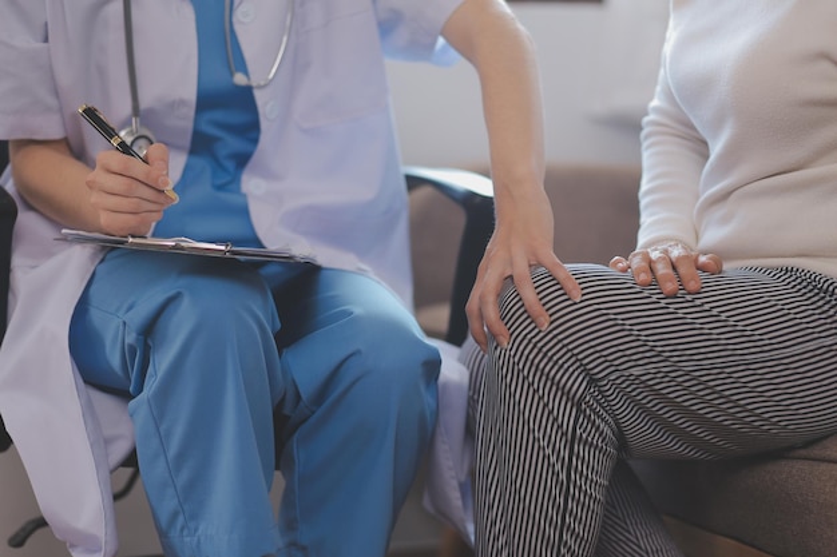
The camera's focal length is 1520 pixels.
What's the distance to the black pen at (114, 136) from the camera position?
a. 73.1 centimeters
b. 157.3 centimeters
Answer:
b
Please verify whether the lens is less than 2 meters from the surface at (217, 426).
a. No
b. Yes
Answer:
b
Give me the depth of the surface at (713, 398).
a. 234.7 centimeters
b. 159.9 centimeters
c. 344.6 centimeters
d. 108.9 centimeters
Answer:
b
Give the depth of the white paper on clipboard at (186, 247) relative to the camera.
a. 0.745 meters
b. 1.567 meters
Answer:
b
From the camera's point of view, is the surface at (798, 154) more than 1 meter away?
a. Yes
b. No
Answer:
a
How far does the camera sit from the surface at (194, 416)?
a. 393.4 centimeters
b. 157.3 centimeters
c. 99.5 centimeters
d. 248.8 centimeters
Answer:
b
